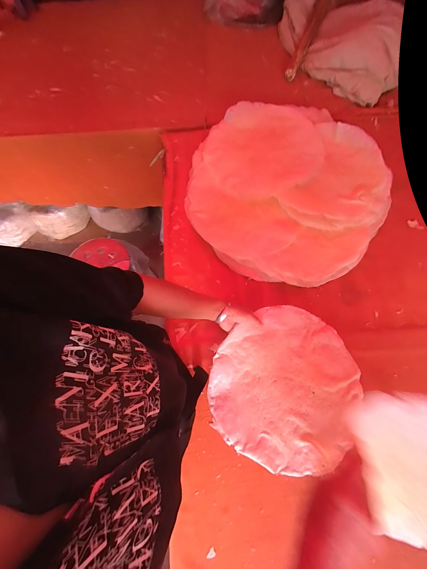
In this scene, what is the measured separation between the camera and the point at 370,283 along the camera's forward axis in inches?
22.89

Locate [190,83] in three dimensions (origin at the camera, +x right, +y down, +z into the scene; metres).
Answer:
(-0.092, -0.792, 0.844)

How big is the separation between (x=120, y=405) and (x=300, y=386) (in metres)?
0.43

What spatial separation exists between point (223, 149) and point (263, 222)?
275mm

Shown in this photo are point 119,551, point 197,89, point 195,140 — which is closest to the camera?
point 119,551

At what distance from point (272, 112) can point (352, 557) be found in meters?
1.11

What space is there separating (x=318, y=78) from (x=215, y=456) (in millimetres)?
1304

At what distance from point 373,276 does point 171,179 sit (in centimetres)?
65.9

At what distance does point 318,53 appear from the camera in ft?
2.68

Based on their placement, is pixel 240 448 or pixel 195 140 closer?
pixel 240 448

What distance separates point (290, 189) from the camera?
1.975ft

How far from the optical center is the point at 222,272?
1.975 ft

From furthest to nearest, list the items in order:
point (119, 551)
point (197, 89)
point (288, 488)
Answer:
point (197, 89), point (288, 488), point (119, 551)

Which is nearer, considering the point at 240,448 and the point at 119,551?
the point at 119,551

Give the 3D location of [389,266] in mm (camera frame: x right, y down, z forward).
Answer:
(487, -49, 592)

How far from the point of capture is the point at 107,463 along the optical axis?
19.5 cm

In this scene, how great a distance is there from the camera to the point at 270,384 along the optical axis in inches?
20.11

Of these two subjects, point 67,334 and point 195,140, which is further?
point 195,140

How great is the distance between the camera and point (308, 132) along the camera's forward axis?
2.129 ft

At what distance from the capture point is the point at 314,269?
0.58 metres

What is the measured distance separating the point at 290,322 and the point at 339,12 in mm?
1191

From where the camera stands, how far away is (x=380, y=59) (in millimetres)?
764

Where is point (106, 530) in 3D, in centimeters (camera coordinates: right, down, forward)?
(-9.0, 20.7, 18.0)
